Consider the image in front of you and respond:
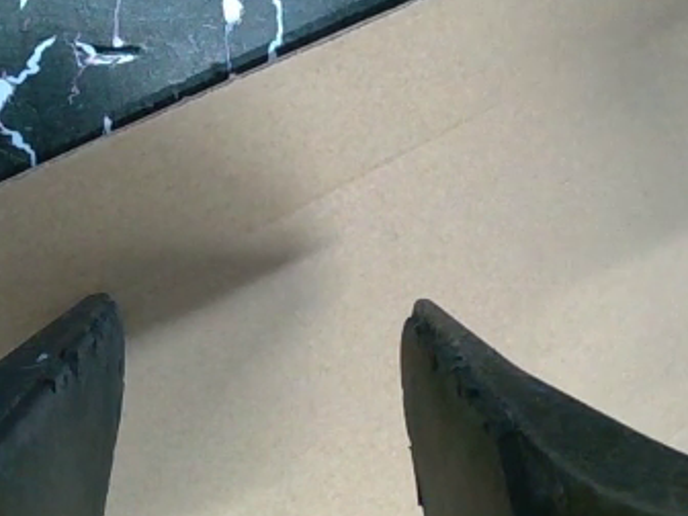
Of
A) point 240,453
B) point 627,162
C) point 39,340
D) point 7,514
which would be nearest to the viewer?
point 7,514

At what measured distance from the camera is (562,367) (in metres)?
0.23

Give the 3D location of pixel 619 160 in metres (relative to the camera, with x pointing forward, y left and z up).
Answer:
(0.205, -0.062, 0.022)

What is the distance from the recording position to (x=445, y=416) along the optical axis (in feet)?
0.37

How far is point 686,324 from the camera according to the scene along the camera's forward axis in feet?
0.81

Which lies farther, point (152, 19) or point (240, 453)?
point (240, 453)

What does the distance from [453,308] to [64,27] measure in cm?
10.5

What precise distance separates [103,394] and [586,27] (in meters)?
0.12

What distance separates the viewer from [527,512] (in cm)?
7.9

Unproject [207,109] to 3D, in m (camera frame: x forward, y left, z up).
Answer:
(0.143, 0.022, 0.024)

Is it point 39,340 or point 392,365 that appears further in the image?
point 392,365

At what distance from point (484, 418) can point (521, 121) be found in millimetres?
101

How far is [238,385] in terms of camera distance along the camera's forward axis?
0.17 metres

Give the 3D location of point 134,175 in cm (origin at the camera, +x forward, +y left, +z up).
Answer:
(14.1, 3.4, 1.3)

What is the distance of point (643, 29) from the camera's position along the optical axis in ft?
0.63

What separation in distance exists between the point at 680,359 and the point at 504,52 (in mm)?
122

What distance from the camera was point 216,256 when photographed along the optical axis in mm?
156

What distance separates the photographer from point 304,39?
0.15 metres

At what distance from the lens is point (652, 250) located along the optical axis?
0.741 ft

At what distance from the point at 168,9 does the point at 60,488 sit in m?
0.07

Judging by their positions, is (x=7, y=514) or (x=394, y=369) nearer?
(x=7, y=514)

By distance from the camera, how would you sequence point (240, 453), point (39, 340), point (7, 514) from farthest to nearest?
point (240, 453)
point (39, 340)
point (7, 514)

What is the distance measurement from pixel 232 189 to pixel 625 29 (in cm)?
9.4
